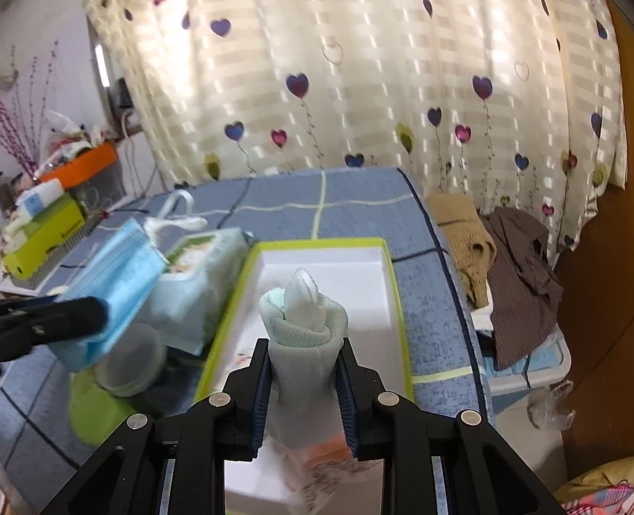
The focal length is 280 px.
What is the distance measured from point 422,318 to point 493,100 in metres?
0.646

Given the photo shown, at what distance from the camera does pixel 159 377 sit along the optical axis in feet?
0.578

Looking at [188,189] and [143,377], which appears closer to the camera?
[143,377]

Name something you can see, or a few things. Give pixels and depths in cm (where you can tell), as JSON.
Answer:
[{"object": "tray", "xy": [319, 242], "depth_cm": 32.2}, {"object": "green lid", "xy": [91, 406], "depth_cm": 13.5}, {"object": "mask", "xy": [113, 280], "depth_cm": 11.2}, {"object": "rolled pale green sock", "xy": [301, 329], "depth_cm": 10.5}, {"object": "clear cup", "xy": [131, 361]}]

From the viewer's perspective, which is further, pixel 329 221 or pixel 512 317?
pixel 512 317

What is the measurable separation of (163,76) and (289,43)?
0.330m

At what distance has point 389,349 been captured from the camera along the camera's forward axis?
229 mm

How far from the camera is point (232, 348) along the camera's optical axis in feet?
0.764

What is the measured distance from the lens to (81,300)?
0.097m

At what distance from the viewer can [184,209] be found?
0.536 metres

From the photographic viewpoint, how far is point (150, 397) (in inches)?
6.73

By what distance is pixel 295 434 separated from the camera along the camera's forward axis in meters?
0.108

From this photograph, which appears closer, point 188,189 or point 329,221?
point 329,221

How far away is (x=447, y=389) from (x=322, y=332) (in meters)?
0.148

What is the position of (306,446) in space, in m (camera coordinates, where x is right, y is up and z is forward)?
(-0.004, -0.092, 0.112)

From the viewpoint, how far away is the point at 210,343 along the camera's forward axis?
0.224 metres

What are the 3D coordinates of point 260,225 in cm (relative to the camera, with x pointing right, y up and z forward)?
(-8.9, 5.1, 43.1)

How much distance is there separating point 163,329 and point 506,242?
765 mm
